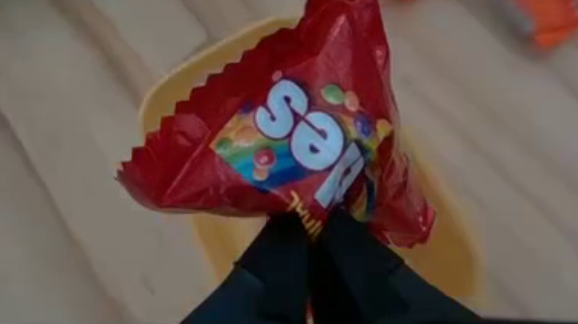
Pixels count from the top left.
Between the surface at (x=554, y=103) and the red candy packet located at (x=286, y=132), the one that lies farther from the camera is the surface at (x=554, y=103).
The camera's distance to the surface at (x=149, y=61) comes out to 11.7 in.
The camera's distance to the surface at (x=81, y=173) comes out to 11.2 in.
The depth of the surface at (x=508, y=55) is 10.5 in.
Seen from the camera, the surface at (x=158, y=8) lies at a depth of 12.0 in.
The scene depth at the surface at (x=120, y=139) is 11.3 in.
